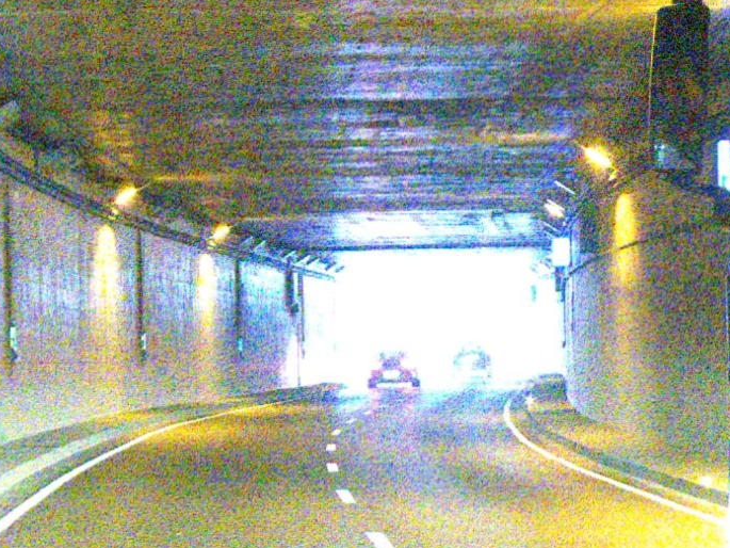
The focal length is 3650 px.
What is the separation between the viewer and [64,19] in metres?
34.7

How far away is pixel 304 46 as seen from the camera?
38.7 meters

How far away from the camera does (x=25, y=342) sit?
46791 mm

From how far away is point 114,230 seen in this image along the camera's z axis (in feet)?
207

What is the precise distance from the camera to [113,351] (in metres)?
63.1

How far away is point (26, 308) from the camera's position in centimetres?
4706

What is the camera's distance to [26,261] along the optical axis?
4720 cm

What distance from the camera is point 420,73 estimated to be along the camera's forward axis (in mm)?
42630
